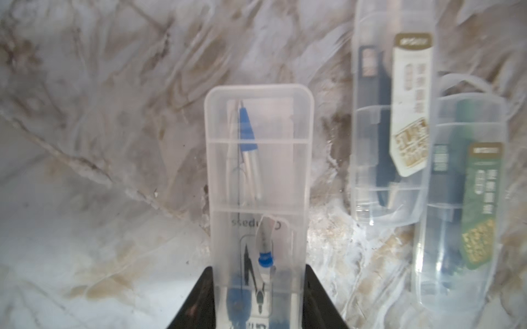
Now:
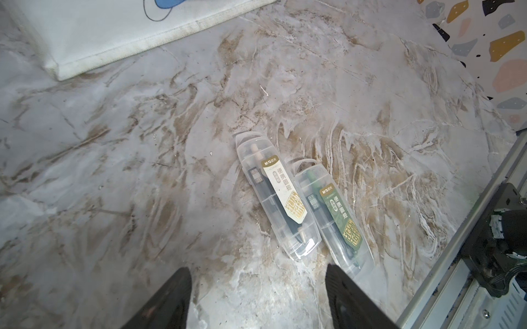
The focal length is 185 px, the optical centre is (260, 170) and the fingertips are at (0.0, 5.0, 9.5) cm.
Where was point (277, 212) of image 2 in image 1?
[371, 141]
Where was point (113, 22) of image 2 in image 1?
out of view
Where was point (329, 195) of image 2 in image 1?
[483, 162]
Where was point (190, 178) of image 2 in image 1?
[262, 19]
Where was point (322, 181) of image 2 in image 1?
[484, 131]
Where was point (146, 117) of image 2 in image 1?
out of view
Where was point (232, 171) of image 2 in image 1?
[332, 39]
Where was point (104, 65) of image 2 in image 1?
out of view
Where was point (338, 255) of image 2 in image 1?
[428, 256]
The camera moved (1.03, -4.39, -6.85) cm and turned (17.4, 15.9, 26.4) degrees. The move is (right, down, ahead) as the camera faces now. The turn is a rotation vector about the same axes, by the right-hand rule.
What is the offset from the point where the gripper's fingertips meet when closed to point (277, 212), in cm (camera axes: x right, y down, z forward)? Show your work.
Match in image 1: (371, 141)
Lens distortion: small
Corrected for the turn = (371, 141) rotated by (-17.4, -15.9, -26.4) degrees = (300, 167)
Disparity in y = 167 − 212 = -45 px
Pixels from centre = 167 − 170 = -3 px
Depth = (focal length × move down − pixels from centre × move ahead) ÷ disparity = (185 × (-4.39) − (-3) × (-6.85)) ÷ (-45) = (-812.15 − 20.55) ÷ (-45) = -832.7 ÷ (-45) = 18.5 cm
Right of the camera ≈ 1.7 cm
Down from the camera ≈ 3.9 cm
From the fingertips = (right, down, depth) − fingertips = (1.7, 3.9, 18.5) − (0.0, 5.0, 9.5) = (1.7, -1.1, 9.0) cm
Between the fingers? no
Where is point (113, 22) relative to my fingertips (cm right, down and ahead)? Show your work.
Match in image 1: out of view, so can't triangulate
Estimated depth ≈ 18.2 cm
Right of the camera ≈ -14.5 cm
Down from the camera ≈ -13.7 cm
From the fingertips = (right, down, depth) − fingertips = (-14.5, -13.7, 18.2) − (0.0, 5.0, 9.5) = (-14.5, -18.7, 8.7) cm
Between the fingers? no
